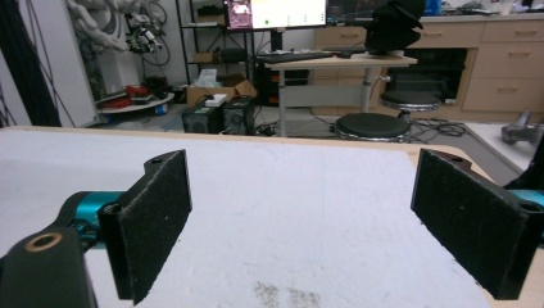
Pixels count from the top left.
<question>Point (221, 66) is less than 100 cm from camera, true?</question>
<answer>No</answer>
<question>What is the distance between the camera and point (493, 250), in centimetres?</question>
<answer>6.8</answer>
<question>distance camera point (220, 146)
(Unit: centimetres)</question>
<answer>47.5</answer>
